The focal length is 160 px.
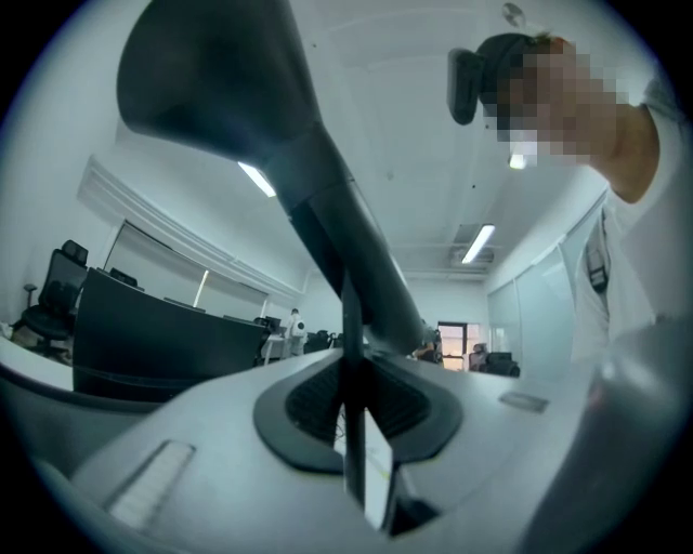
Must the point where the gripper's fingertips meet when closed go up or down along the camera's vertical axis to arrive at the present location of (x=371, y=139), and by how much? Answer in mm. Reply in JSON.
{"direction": "up", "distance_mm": 1981}

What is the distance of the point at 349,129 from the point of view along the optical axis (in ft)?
5.953

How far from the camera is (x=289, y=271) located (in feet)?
15.296

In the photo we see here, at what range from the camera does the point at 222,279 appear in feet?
10.107

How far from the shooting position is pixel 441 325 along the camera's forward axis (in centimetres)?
381.7

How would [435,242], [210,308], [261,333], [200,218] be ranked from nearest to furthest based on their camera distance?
1. [261,333]
2. [200,218]
3. [210,308]
4. [435,242]

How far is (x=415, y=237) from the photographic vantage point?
384.7 centimetres

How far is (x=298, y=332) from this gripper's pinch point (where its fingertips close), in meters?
3.915

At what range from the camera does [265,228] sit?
12.519ft

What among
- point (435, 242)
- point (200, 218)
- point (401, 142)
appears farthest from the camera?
point (435, 242)

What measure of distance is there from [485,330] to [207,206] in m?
6.817

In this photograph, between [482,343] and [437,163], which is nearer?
[437,163]

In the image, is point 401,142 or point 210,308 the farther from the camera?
point 210,308

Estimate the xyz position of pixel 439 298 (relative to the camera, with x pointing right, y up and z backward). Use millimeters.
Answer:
(2424, -657, -4010)

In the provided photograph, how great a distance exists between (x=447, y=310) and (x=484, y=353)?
1452mm

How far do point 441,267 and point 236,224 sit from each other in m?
5.187

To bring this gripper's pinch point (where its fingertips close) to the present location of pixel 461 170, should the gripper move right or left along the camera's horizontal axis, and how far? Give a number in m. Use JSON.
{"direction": "right", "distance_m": 1.861}

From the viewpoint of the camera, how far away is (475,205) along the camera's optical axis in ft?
8.682

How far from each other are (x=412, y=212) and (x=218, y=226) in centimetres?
398.8

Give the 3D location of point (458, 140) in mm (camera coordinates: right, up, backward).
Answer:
(1596, 1942, -1690)

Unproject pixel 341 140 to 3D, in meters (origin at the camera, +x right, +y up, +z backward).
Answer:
(-0.099, 1.935, -1.966)

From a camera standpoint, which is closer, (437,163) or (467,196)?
(437,163)

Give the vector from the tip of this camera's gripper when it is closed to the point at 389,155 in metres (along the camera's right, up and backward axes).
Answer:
(0.618, 1.876, -2.033)

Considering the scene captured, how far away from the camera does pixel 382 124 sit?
172.7 centimetres

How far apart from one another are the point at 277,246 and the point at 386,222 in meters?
2.891

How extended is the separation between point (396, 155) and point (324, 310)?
405.9cm

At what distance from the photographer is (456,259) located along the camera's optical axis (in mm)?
3545
